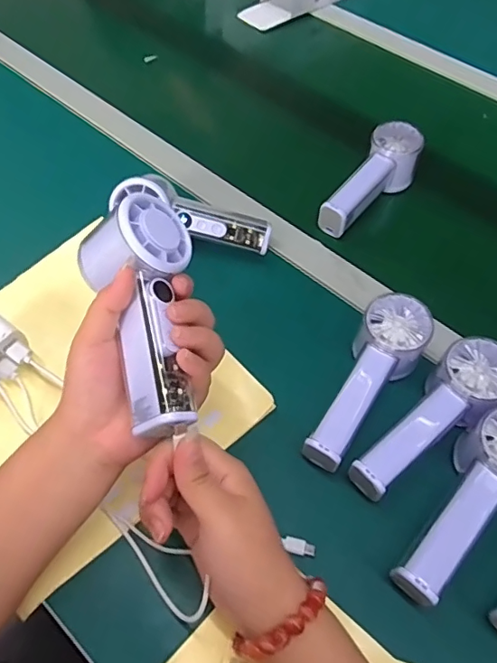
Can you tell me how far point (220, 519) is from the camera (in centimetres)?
27.7

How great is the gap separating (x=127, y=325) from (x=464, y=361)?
263 millimetres

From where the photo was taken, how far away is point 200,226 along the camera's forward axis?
48.9 cm

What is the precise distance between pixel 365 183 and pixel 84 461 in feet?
1.293

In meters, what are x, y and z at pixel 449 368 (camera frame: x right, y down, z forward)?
(0.157, 0.029, 0.400)

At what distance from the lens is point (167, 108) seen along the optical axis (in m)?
1.587

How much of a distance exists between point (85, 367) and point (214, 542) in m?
0.130

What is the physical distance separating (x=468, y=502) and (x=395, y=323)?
14.4cm

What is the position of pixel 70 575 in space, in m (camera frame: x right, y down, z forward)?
(-0.124, 0.169, 0.354)

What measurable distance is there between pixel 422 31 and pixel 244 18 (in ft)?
1.356

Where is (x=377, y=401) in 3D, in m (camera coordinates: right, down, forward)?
(0.109, 0.059, 0.432)

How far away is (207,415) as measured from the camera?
425 mm

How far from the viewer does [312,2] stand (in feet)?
2.663

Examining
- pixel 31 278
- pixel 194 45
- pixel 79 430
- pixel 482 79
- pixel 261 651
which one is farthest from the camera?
pixel 194 45

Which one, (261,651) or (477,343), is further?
(477,343)

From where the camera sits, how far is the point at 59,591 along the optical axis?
13.75 inches

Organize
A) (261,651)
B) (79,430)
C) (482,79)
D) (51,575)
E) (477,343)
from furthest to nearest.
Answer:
(482,79)
(477,343)
(51,575)
(79,430)
(261,651)

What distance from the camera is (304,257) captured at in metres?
0.525

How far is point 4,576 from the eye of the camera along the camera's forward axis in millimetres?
301

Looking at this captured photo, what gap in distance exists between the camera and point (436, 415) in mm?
388

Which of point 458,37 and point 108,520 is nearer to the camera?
point 108,520

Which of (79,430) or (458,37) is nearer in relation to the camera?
(79,430)

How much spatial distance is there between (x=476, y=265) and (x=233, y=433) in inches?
16.91
